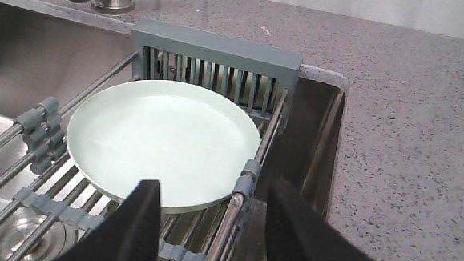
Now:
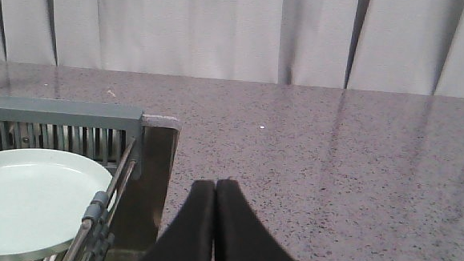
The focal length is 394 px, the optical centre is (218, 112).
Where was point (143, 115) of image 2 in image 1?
[301, 65]
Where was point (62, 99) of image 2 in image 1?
[214, 32]
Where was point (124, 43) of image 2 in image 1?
out of view
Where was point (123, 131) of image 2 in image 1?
[274, 79]
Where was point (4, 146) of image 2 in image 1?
[152, 73]
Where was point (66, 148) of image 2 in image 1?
[211, 85]
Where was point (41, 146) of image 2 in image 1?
[187, 79]
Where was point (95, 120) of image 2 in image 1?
[247, 63]
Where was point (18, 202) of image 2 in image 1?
[162, 139]
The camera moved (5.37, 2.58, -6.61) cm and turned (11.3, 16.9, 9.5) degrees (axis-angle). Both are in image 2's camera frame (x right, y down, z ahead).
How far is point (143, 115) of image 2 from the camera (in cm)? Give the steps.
Match in image 1: (301, 65)
Lens distortion: small
With the camera's turn undone = (301, 65) rotated by (-11.3, -16.9, -9.5) degrees = (181, 140)
Shift in x = 181 − 143 = 38 px
Pixels from centre = 181 − 218 = -37 px
Depth = (focal length × move right − pixels from centre × move ahead) ÷ shift = (394 × 5.37 − (-37) × (-6.61)) ÷ 38 = (2115.78 − 244.57) ÷ 38 = 1871.21 ÷ 38 = 49.2 cm
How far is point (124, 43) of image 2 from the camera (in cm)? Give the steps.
Match in image 1: out of view, so can't triangulate
Depth by eye ≈ 65.6 cm
